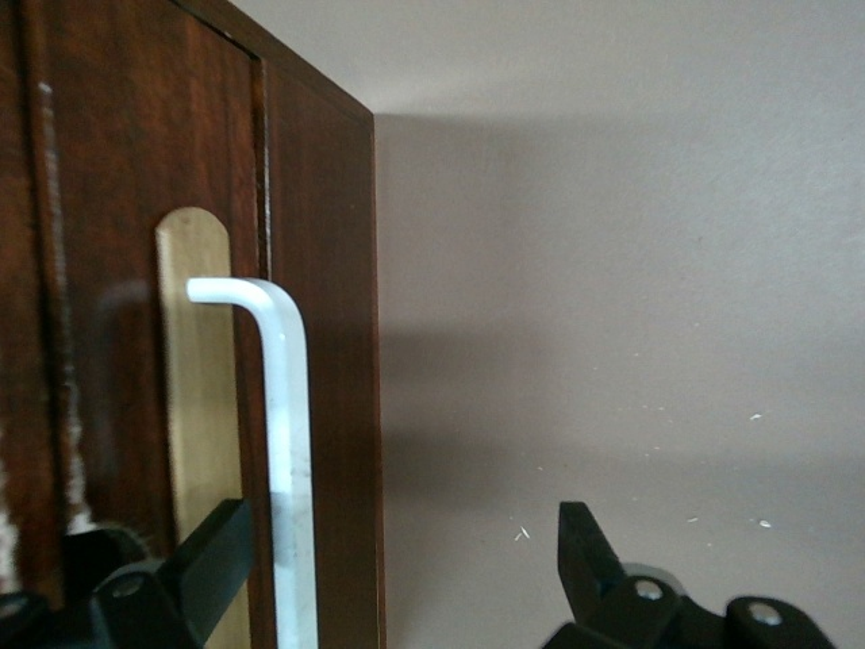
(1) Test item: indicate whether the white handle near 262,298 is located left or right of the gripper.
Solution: left
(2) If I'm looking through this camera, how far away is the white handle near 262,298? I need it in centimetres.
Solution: 14.7
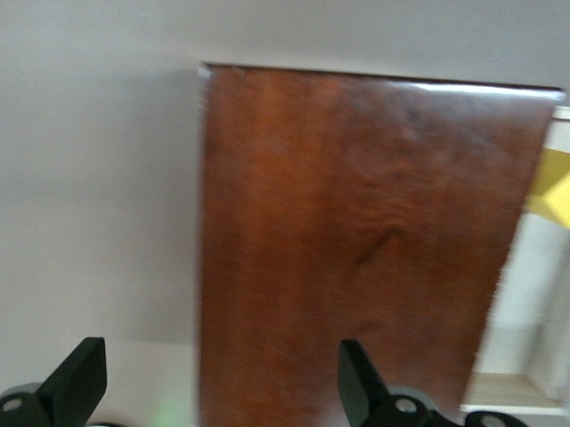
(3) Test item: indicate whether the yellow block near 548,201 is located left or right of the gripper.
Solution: right
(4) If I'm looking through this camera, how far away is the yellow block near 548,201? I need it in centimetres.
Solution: 34.9
